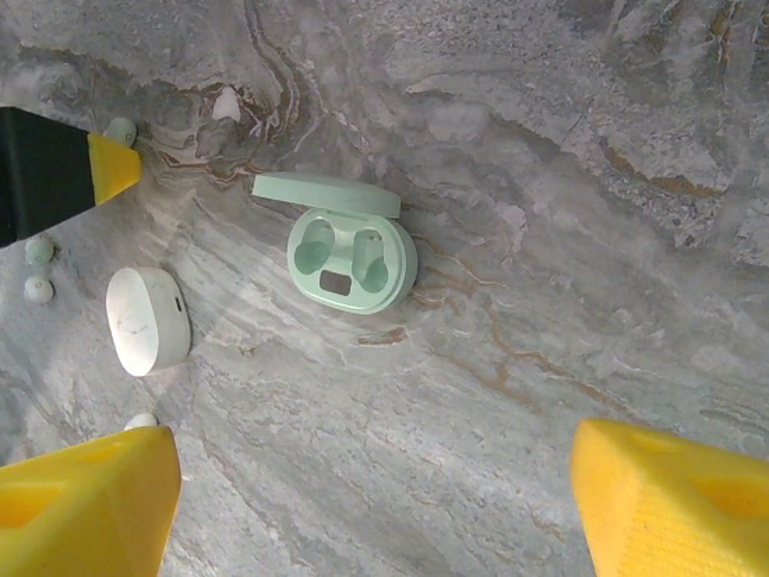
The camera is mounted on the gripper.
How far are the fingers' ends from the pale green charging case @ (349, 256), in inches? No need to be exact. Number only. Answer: 5
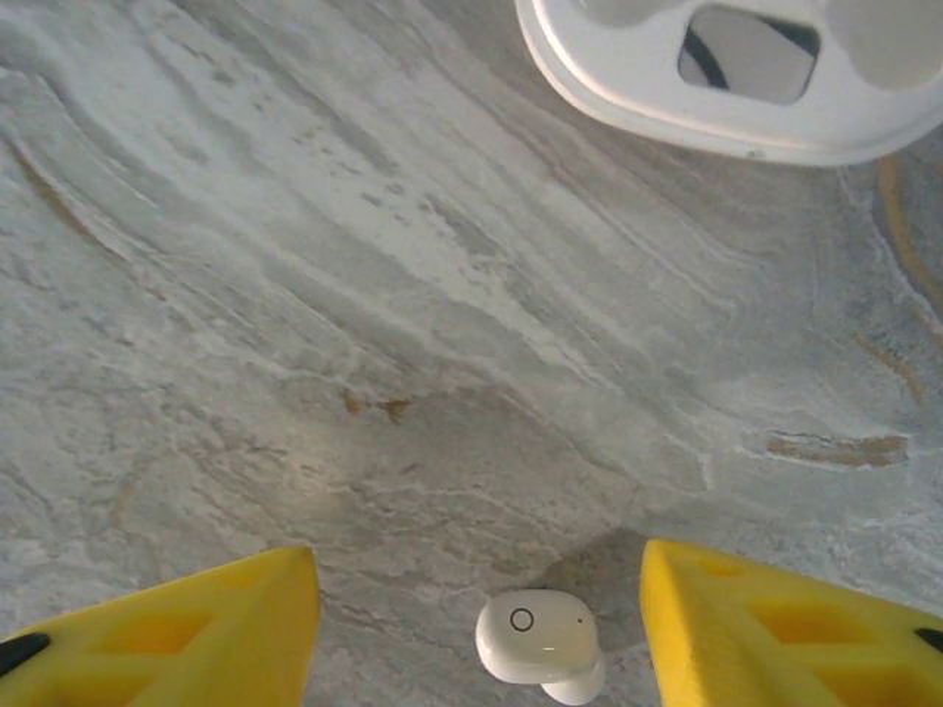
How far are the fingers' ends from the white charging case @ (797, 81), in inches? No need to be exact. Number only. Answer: 3
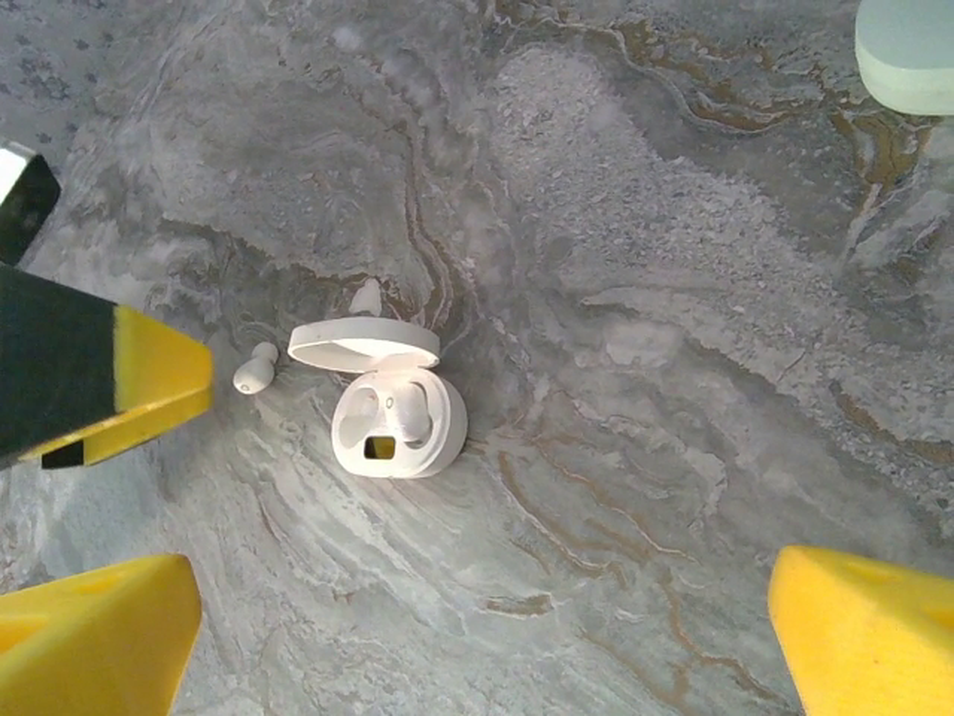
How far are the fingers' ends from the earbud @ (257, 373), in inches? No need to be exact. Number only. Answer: 9
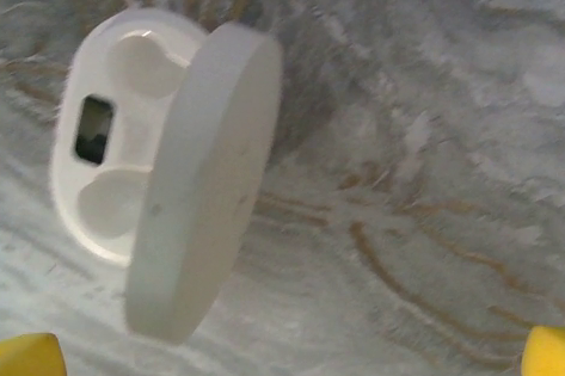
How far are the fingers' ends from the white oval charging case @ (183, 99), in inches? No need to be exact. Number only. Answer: 2
